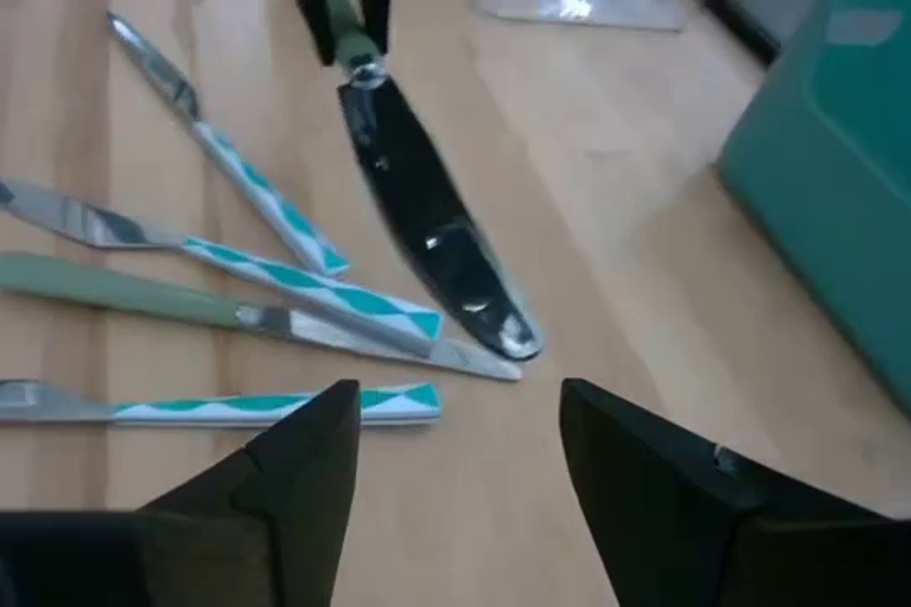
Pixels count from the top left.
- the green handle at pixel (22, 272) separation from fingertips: 18.7cm
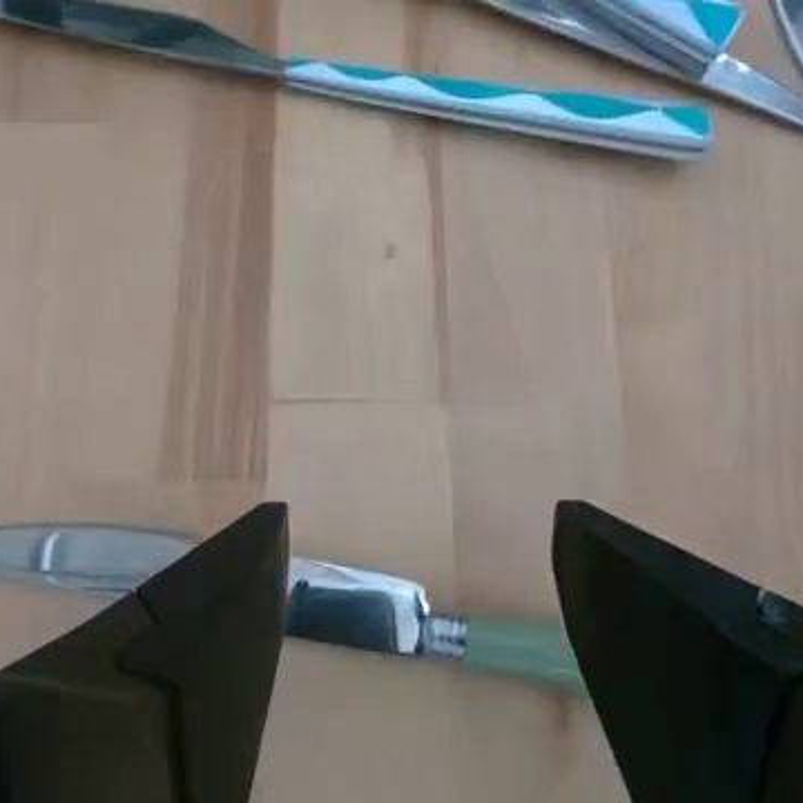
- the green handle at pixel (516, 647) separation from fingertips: 7.4cm
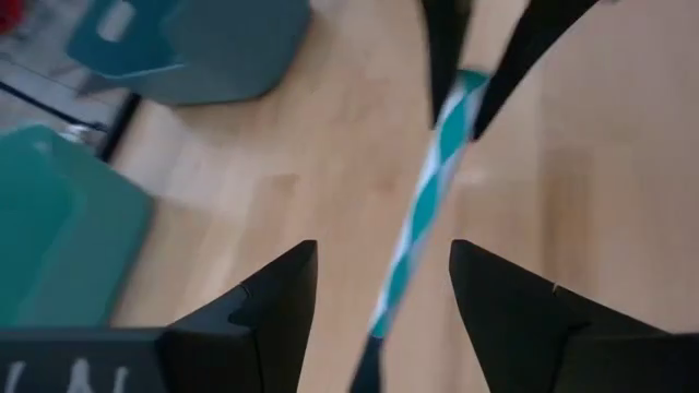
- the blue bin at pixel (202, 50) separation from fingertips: 29.3cm
